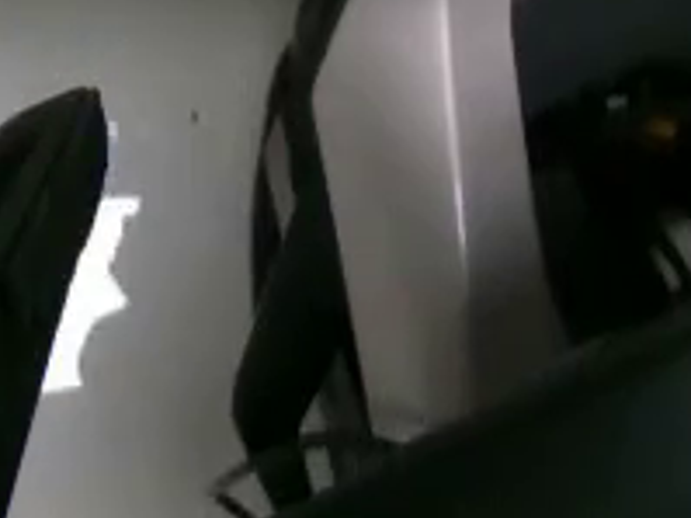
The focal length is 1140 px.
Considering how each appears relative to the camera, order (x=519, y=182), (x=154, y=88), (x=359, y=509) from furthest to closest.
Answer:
(x=154, y=88)
(x=519, y=182)
(x=359, y=509)

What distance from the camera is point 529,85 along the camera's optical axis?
48.6 centimetres

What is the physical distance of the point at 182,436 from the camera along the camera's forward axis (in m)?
0.73

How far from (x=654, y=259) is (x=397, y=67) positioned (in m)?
0.17

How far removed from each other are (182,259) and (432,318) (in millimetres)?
280

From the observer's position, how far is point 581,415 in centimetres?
24.7

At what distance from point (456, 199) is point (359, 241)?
0.05m

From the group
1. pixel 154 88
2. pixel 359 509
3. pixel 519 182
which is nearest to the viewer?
pixel 359 509

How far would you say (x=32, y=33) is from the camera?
68.7 cm

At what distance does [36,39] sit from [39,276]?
609 millimetres

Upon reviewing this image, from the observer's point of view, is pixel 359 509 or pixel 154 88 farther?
pixel 154 88

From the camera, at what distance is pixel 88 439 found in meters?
0.72

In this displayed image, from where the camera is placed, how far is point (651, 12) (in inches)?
19.34

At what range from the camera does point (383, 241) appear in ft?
1.55

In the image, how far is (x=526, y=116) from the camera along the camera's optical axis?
491mm

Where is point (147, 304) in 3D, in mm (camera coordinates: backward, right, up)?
(-713, -118, -27)

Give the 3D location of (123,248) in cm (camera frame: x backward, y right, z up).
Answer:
(-71.6, -13.4, 0.7)

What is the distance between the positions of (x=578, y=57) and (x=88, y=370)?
38.2cm

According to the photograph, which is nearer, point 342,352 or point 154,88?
point 342,352

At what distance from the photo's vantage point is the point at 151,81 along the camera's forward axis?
701 millimetres

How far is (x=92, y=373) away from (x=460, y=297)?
1.090ft

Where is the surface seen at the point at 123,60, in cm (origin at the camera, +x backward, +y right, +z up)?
(-69.6, -13.1, 11.9)
